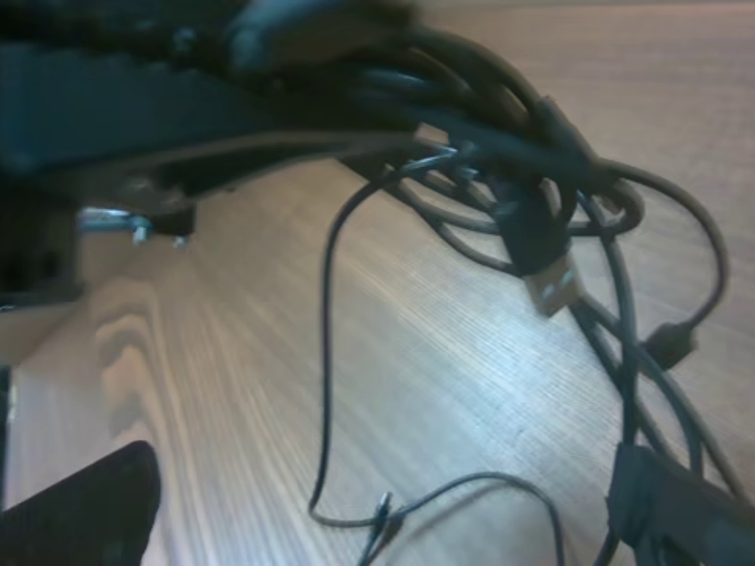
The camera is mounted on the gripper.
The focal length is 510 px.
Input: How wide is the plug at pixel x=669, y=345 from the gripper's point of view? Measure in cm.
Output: 2.8 centimetres
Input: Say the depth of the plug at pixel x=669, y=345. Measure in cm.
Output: 27.6 centimetres
